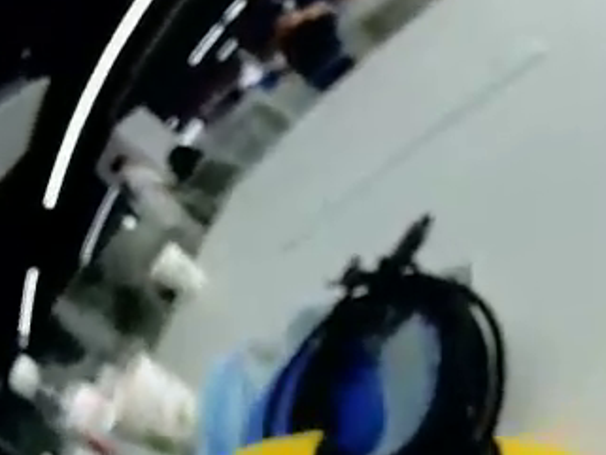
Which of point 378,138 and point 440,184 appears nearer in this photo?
point 440,184

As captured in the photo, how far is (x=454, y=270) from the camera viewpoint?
150 mm

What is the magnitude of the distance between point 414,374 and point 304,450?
67mm

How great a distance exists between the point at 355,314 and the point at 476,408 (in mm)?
83

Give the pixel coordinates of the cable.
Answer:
[412, 378]

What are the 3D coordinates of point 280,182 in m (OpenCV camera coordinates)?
(-0.038, -0.073, 0.646)

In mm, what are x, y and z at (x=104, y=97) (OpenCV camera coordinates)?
(-2531, -1604, 4375)

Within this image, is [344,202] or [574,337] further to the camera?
[344,202]

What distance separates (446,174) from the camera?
0.244 m

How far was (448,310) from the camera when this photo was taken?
5.03 inches

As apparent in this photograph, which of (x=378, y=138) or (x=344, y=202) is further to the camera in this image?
(x=378, y=138)

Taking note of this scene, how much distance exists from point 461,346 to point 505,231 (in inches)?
3.15

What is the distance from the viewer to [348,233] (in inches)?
12.10

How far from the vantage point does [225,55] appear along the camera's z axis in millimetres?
4563

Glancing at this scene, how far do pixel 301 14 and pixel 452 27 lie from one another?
5.706ft

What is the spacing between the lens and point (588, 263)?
12.0 cm

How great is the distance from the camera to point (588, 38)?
0.206m

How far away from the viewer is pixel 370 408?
154 millimetres
